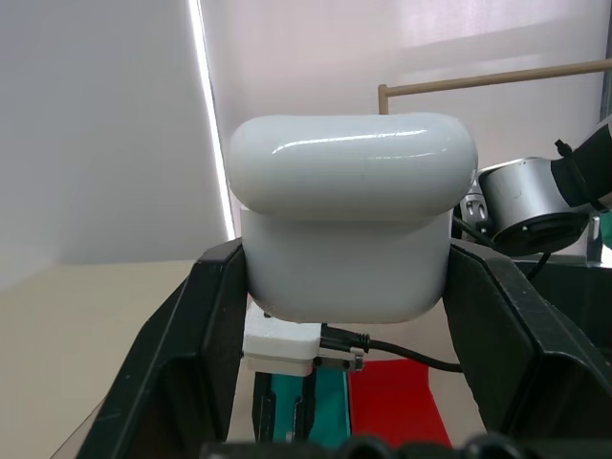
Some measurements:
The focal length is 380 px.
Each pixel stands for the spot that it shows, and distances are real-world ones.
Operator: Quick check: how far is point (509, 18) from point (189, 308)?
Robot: roughly 40.7 inches
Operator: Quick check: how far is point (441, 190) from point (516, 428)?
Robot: roughly 1.8 inches
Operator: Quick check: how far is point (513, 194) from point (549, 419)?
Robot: roughly 9.9 inches
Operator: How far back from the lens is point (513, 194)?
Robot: roughly 11.0 inches
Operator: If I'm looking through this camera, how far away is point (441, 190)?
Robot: roughly 2.9 inches
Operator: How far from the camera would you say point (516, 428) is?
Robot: roughly 2.6 inches
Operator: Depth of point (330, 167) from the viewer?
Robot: roughly 2.8 inches
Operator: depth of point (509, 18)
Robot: roughly 33.0 inches
